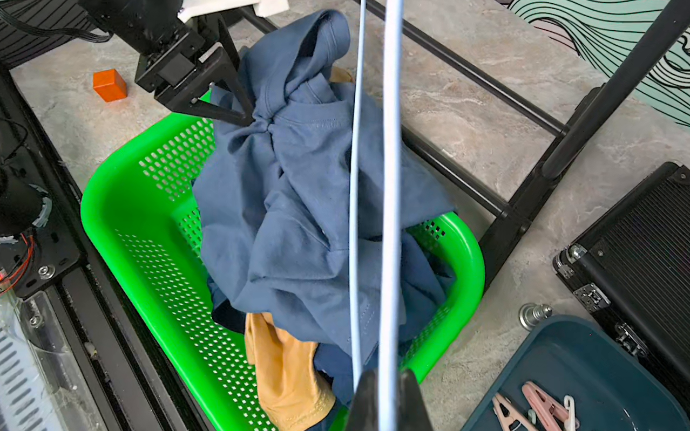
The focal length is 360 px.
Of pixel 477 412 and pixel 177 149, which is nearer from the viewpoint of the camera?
pixel 477 412

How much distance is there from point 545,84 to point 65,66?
77.1 cm

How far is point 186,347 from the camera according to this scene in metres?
0.340

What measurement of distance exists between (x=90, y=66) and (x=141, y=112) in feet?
0.451

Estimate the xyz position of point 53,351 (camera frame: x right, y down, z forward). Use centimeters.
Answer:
(-30.9, 13.3, 44.1)

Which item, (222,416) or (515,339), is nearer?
(222,416)

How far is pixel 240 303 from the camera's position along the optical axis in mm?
318

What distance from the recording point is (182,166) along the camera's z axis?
468 millimetres

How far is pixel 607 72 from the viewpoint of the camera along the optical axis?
0.561 metres

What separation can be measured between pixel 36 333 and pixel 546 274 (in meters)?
0.587

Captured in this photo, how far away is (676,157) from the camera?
18.88 inches

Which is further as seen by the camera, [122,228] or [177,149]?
[177,149]

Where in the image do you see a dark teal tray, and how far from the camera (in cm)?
(639, 377), 33.0 cm

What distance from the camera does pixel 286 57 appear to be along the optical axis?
0.347 m

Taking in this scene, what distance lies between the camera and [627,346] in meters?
0.357

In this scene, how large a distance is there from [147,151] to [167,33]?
160 mm

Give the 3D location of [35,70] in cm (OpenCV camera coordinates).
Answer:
(-48.3, -21.7, 61.3)

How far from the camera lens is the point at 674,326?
1.118 feet
